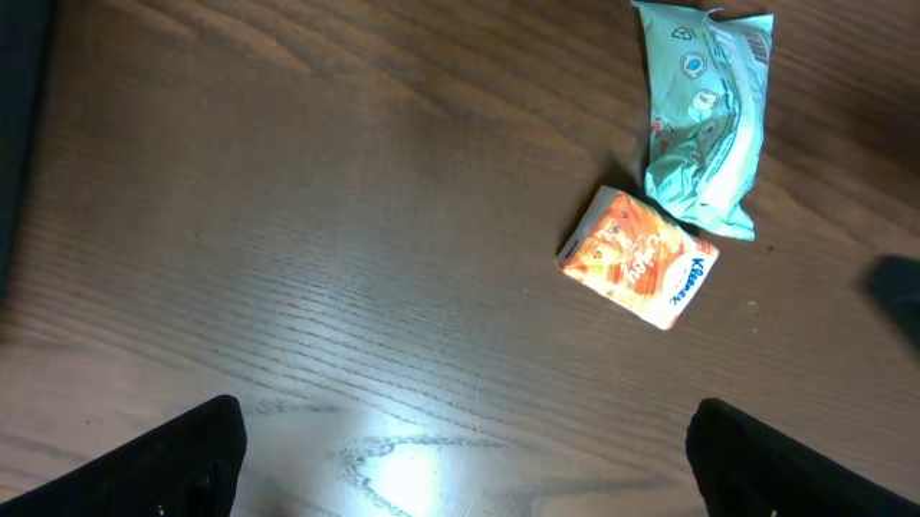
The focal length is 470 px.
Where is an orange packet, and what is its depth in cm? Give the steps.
Position in the image: (630, 256)
Endpoints: (579, 223), (695, 293)
Span in pixels = √((695 − 579)² + (293 − 223)²) = 135 px
Real span ≈ 7.4 cm
Distance = focal length × real span / span in pixels = 470 × 7.4 / 135 = 25.8 cm
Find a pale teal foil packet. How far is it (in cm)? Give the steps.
Position in the image: (707, 55)
Endpoints: (651, 117), (763, 127)
Span in pixels = √((763 − 651)² + (127 − 117)²) = 112 px
Real span ≈ 5.5 cm
Distance = focal length × real span / span in pixels = 470 × 5.5 / 112 = 23.1 cm
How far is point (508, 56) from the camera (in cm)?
25.5
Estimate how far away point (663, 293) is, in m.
0.253
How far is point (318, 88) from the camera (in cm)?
25.0
